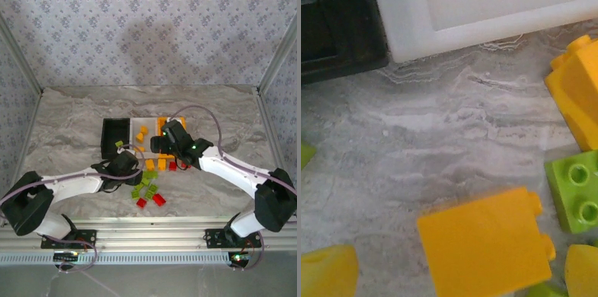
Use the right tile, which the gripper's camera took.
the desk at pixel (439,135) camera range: 13.2 centimeters.
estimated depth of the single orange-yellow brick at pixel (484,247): 9.8 centimeters.
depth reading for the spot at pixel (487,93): 13.6 centimeters.
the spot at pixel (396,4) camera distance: 9.2 centimeters.
